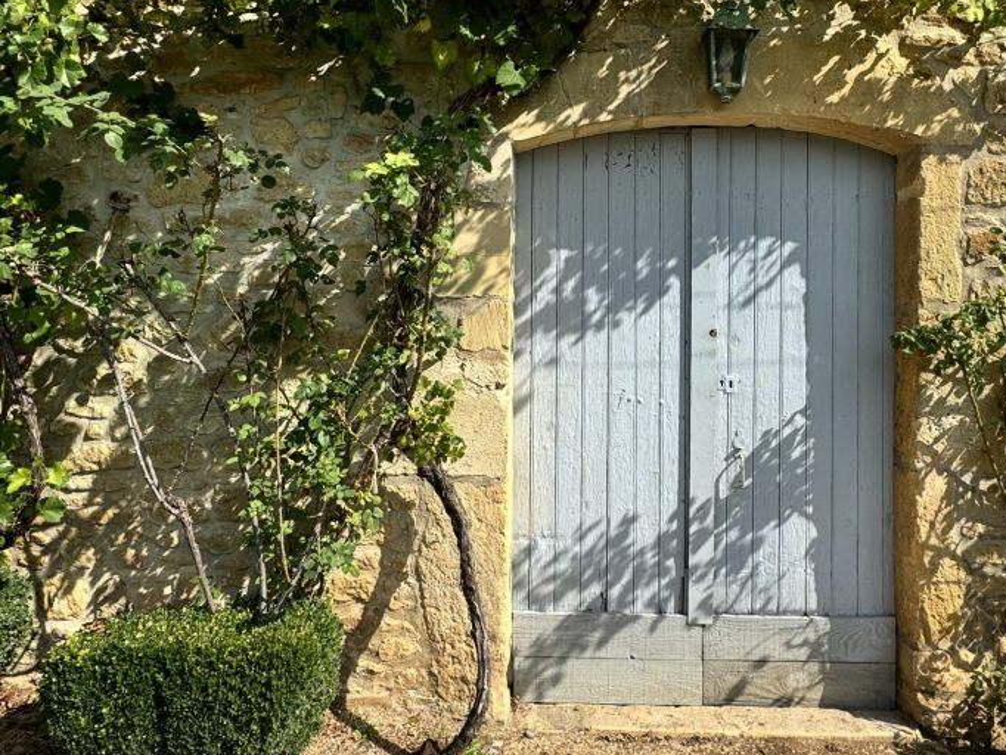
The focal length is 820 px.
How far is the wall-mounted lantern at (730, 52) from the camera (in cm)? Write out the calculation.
Edge pixels: (743, 6), (718, 101)
Physical span ~ 36.2 cm
Span in pixels = sqrt((743 - 718)**2 + (101 - 6)**2) = 98 px
Depth = focal length * physical span / span in pixels = 820 * 36.2 / 98 = 302.9 cm
